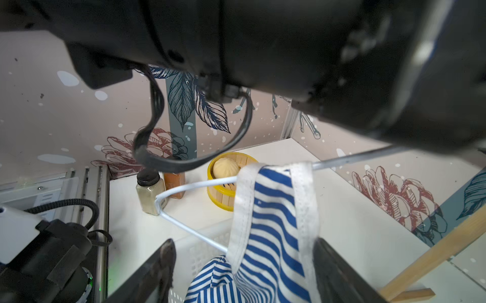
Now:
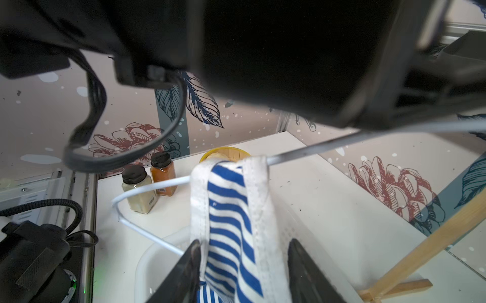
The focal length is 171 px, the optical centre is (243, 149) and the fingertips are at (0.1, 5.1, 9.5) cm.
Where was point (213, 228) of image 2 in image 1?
[254, 224]
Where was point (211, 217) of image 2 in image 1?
[254, 214]
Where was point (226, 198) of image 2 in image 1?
[271, 197]
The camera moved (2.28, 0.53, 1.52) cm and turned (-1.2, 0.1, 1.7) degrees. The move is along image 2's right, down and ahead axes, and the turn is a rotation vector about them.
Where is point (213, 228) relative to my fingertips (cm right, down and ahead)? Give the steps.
Same point in image 1: (254, 224)
Lens distortion: small
Corrected for the turn = (254, 224) rotated by (1.2, -0.1, -1.7) degrees = (256, 219)
Shift in x = 256 - 213 = 43 px
Pixels from centre = 256 - 243 = 13 px
Depth = (focal length * move right - pixels from centre * move ahead) / shift = (171 * 2.28 - 13 * 1.52) / 43 = (389.88 - 19.76) / 43 = 370.12 / 43 = 8.6 cm
Right of the camera ~ -1.5 cm
Down from the camera ~ 3.7 cm
Offset = (right, down, depth) - fingertips = (-1.5, 3.7, 8.6) - (0.1, 5.1, 9.5) = (-1.6, -1.4, -0.9) cm
Would closing now pinch that exact spot? maybe
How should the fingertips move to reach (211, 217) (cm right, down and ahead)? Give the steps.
Same point in image 1: (254, 214)
Lens distortion: small
Corrected for the turn = (254, 214) rotated by (1.2, -0.1, -1.7) degrees = (255, 210)
Shift in x = 255 - 211 = 44 px
Pixels from centre = 255 - 243 = 12 px
Depth = (focal length * move right - pixels from centre * move ahead) / shift = (171 * 2.28 - 12 * 1.52) / 44 = (389.88 - 18.24) / 44 = 371.64 / 44 = 8.4 cm
Right of the camera ~ -1.6 cm
Down from the camera ~ 3.2 cm
Offset = (right, down, depth) - fingertips = (-1.6, 3.2, 8.4) - (0.1, 5.1, 9.5) = (-1.7, -1.9, -1.1) cm
Would closing now pinch that exact spot? no
